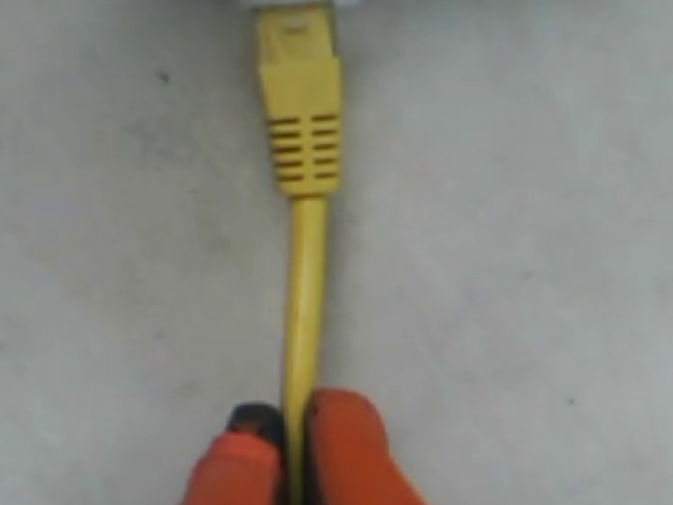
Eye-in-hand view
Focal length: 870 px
Which of these two is further from the camera: the point at 480,344, the point at 316,162? Answer: The point at 480,344 is deeper.
Report the depth value at the point at 418,388. In cm, please. Round it. Answer: That's 15 centimetres.
Tell me how far into the scene the point at 414,146 sits, measured from the camera. In cm, please. Round it. Answer: 14 centimetres, roughly.
If I'm looking through this camera, how far away is the point at 224,315 in cm? Round it. Answer: That's 14 centimetres.
